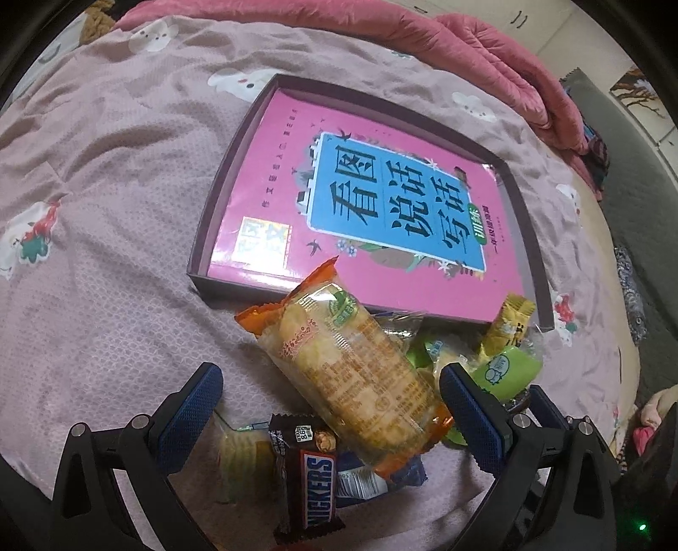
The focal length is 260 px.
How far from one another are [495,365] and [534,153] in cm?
52.2

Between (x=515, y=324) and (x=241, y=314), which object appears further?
(x=515, y=324)

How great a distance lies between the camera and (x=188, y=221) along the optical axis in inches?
5.94

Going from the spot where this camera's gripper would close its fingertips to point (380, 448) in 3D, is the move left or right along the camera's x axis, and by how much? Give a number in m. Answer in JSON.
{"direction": "right", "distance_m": 0.019}

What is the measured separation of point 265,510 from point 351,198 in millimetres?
221

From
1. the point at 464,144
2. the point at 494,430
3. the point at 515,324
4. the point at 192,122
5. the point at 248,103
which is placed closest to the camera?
the point at 494,430

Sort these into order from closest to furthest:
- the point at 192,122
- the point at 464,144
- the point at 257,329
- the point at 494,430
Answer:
the point at 494,430 → the point at 257,329 → the point at 192,122 → the point at 464,144

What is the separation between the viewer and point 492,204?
255mm

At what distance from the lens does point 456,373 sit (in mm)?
97

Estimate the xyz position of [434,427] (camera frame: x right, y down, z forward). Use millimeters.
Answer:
(45, 61, 99)

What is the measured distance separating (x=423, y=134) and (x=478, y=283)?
0.182m

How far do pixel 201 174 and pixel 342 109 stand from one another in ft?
0.548

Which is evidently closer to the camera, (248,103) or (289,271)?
(289,271)

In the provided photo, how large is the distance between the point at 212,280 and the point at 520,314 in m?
0.190

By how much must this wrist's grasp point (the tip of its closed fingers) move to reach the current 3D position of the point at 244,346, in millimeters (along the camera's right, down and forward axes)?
(-48, -5, 1)

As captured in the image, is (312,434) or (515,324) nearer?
(312,434)

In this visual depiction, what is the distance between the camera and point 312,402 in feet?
0.339

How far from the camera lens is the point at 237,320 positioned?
0.106 meters

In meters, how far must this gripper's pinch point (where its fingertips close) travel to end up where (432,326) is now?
0.074

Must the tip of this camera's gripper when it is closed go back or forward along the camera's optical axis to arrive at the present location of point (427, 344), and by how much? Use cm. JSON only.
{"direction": "forward", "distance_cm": 3.5}

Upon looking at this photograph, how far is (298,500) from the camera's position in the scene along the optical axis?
0.096m

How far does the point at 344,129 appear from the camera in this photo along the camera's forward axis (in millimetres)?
223

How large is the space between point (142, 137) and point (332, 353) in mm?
230

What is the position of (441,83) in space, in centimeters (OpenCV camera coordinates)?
(18.1, -34.9, 31.1)

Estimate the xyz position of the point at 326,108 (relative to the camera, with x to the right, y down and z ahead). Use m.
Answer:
(-0.008, -0.190, 0.226)

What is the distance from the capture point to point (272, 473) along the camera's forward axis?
107mm

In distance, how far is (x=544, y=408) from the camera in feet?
0.435
